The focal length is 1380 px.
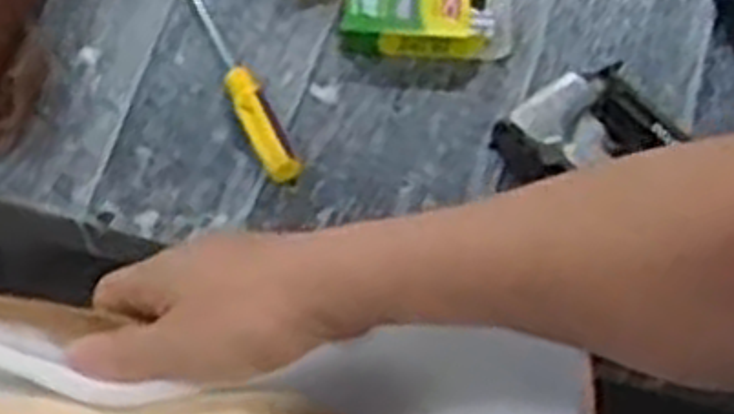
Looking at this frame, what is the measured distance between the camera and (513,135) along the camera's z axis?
112.9 centimetres

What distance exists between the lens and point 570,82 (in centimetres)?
114.5

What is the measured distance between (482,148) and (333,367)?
51.6cm

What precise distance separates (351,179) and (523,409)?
1.699ft

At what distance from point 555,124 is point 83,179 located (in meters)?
0.39

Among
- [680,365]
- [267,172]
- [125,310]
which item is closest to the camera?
[680,365]

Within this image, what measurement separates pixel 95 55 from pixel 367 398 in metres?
0.64

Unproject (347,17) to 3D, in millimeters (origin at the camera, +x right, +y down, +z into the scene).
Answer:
(-16, -165, 1201)

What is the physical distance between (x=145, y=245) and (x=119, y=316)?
0.49m

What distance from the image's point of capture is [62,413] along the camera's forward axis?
0.62 meters

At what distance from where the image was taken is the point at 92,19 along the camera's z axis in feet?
4.01

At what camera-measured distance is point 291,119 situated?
1.17 m

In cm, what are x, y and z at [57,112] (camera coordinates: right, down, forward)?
(-26.1, -8.0, 117.8)

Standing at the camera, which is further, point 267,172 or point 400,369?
point 267,172

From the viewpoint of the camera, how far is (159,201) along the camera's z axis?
1.14 metres

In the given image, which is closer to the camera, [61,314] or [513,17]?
[61,314]

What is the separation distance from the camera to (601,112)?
44.99 inches

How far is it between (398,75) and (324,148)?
0.336ft

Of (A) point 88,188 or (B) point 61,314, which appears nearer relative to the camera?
(B) point 61,314

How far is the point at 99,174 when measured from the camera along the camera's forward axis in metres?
1.14

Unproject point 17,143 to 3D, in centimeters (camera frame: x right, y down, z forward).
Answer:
(-28.8, -5.3, 114.9)

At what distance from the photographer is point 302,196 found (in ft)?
3.71

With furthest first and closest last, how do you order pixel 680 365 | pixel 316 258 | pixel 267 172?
pixel 267 172 > pixel 316 258 > pixel 680 365
